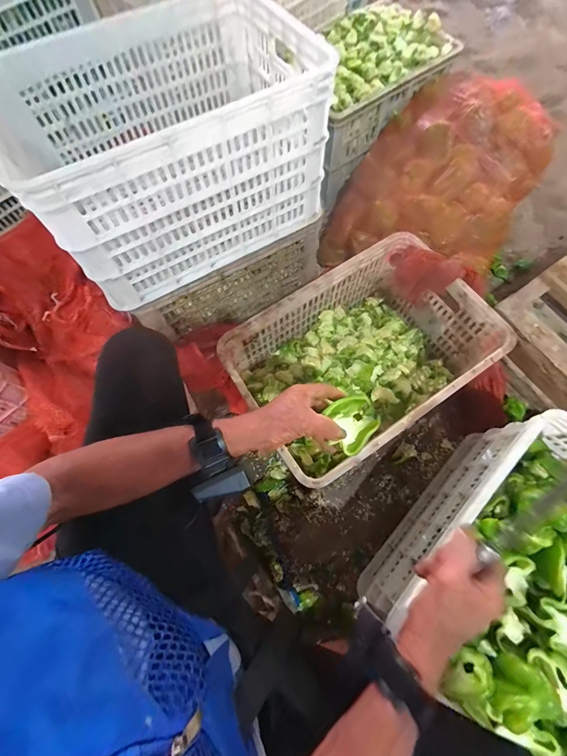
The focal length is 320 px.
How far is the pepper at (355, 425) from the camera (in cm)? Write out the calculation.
Edges: (334, 400), (360, 451)
True size ≈ 7.6 cm
Size in pixels = √((360 − 334)² + (451 − 400)²) = 57 px
Depth = focal length × true size / size in pixels = 320 × 7.6 / 57 = 42.7 cm
